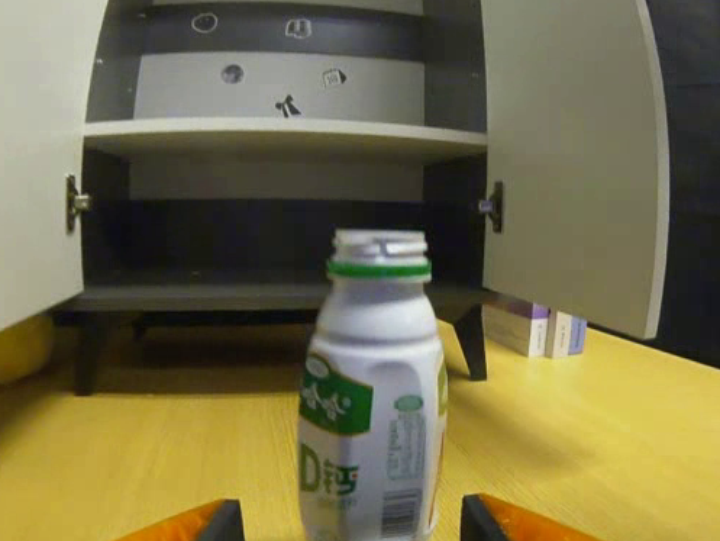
Q: I want to know how far the spot at (x=635, y=328) is from the camera. Answer in centimeters. No need to be exact. Digits only.
A: 32
Q: Quick one: depth of the spot at (x=536, y=89), in centimeters? No need to be exact. Digits only.
A: 42
Q: So how far away from us is the spot at (x=680, y=285) in this picture, in centimeters? No need to be exact. Digits only.
A: 113
Q: How far away from the viewer does the spot at (x=254, y=97) sit, in centimeters? No need to be exact. Digits only.
A: 73
